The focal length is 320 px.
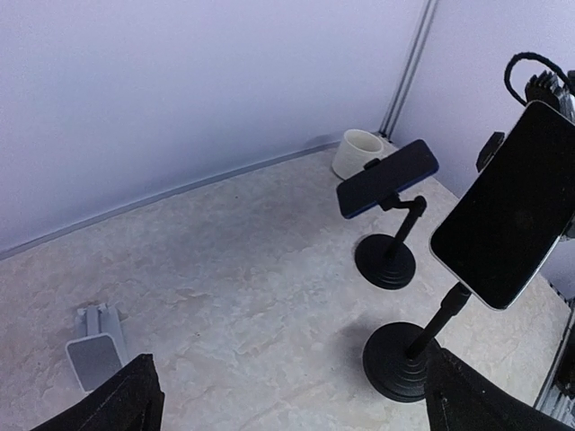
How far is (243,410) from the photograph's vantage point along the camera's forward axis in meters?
0.333

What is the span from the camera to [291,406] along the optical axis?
346 millimetres

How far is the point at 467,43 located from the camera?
622mm

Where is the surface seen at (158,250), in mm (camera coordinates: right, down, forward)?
(-207, 54, 477)

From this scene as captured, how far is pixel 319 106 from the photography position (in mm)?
695

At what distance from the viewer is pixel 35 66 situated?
299mm

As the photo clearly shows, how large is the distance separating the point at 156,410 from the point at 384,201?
35.6 cm

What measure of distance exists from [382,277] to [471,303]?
0.620 feet

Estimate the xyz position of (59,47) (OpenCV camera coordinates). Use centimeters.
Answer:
(-30.7, -22.7, 30.5)

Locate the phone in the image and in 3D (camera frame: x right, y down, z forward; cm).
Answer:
(508, 212), at (13.9, -0.2, 16.8)

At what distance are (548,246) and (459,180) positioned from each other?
71.9cm

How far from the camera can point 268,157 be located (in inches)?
27.94

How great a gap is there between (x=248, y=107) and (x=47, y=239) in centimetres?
45.0

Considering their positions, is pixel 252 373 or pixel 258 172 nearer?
pixel 252 373

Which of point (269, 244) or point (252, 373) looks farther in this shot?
point (269, 244)

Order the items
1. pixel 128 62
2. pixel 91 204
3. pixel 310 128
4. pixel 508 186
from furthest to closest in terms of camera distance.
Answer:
pixel 310 128 > pixel 91 204 > pixel 128 62 > pixel 508 186

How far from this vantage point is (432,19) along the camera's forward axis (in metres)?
0.666

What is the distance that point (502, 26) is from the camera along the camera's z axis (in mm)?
527
